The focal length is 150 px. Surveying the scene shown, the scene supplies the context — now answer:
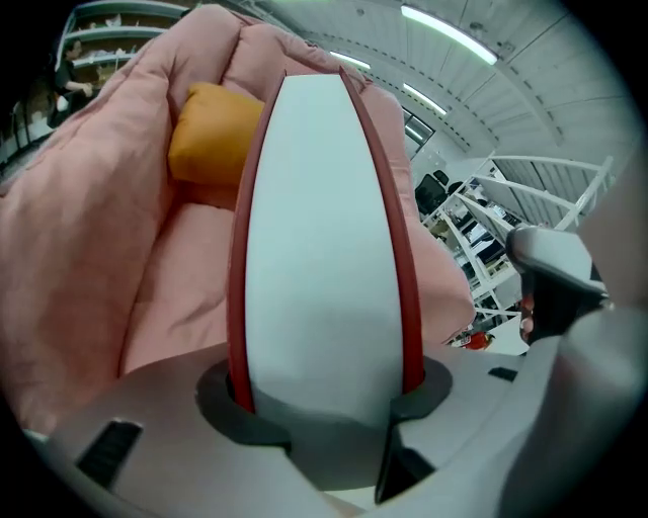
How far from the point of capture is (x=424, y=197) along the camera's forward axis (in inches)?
101.64

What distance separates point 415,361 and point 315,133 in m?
0.13

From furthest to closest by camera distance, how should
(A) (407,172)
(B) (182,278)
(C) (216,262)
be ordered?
(A) (407,172)
(C) (216,262)
(B) (182,278)

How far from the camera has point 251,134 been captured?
7.06 inches

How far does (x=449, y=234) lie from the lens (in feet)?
5.75

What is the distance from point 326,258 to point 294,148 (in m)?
0.07

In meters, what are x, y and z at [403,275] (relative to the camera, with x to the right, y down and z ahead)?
(0.034, 0.008, 0.061)

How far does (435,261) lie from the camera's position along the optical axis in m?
0.24

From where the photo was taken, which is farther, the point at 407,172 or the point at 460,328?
the point at 407,172

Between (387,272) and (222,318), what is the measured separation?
202mm

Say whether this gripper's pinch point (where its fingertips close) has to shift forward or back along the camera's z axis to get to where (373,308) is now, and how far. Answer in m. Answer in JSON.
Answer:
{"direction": "back", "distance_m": 0.053}

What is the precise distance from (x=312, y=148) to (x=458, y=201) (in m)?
2.97

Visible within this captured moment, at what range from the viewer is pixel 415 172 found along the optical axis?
3942 millimetres

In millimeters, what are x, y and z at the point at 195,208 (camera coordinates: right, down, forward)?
(-230, -89, 220)

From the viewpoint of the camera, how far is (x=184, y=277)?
0.518 ft

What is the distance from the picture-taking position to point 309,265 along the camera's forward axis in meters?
0.06

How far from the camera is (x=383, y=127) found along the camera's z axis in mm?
320

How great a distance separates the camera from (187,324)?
0.431 ft

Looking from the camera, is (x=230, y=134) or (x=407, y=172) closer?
(x=230, y=134)

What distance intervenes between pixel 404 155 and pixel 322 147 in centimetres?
39.4

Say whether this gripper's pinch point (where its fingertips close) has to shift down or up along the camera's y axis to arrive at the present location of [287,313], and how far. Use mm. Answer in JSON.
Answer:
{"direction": "up", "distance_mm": 33}

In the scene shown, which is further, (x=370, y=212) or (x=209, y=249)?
(x=209, y=249)

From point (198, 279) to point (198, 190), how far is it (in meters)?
0.16

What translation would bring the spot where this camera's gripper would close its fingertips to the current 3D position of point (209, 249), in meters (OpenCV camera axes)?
(-0.187, -0.067, 0.095)

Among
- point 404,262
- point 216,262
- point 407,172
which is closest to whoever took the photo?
point 404,262

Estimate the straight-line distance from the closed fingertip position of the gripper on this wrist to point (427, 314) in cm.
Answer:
21.5

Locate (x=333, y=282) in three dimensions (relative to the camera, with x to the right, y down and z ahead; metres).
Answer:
(0.004, 0.010, 0.058)
